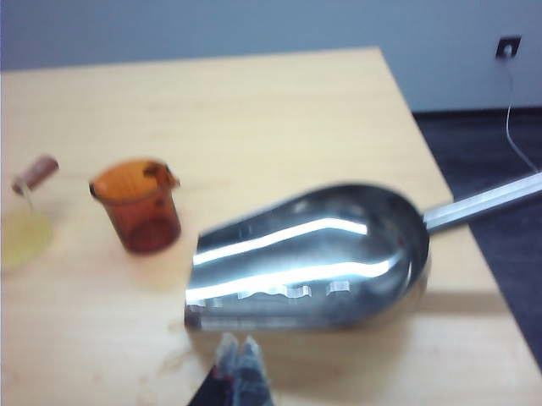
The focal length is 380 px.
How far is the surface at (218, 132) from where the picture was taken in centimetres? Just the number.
48

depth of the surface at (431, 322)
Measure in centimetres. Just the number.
25

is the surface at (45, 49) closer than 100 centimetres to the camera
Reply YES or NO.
NO

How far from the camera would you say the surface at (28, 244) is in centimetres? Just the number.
33

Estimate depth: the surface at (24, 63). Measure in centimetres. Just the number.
174

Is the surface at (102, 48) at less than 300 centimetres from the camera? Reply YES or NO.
YES

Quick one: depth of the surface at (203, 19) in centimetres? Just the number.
160

